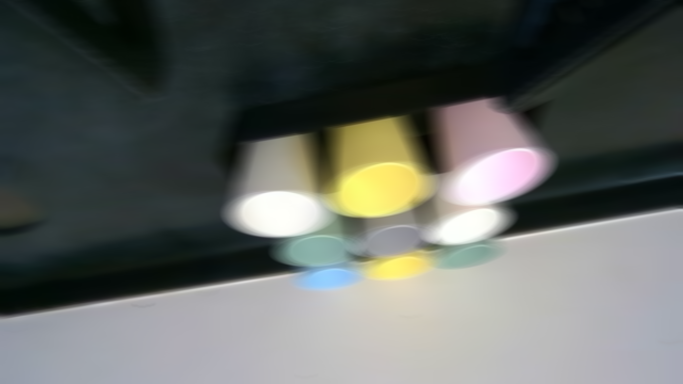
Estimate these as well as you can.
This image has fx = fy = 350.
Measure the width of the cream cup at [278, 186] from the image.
2.7 inches
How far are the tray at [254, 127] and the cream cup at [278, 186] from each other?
2.4 inches
